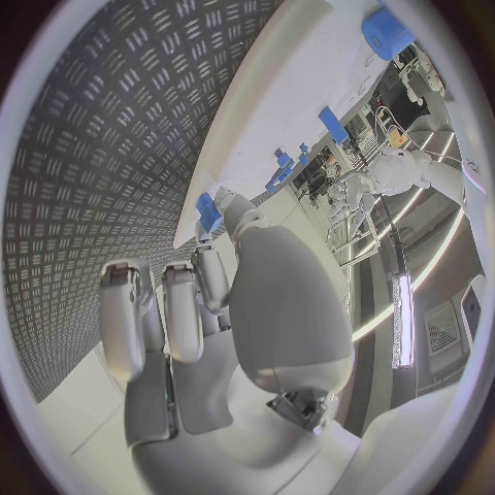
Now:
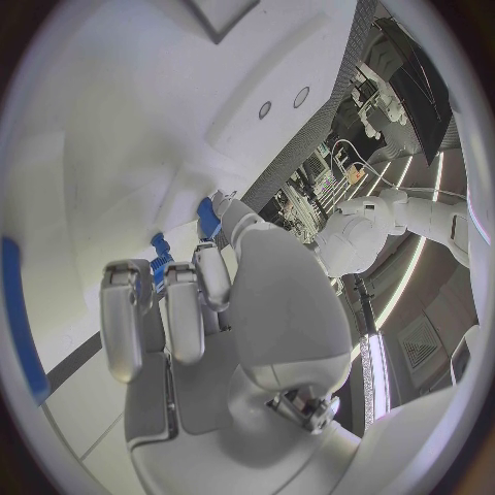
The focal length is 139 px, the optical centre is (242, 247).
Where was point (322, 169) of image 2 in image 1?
[364, 128]
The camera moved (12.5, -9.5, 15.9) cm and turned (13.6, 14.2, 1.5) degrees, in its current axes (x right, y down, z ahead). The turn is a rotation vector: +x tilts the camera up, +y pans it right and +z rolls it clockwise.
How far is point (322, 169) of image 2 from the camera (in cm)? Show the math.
Match in image 1: (364, 128)
Lens distortion: too large to triangulate
Depth ~ 225.8 cm
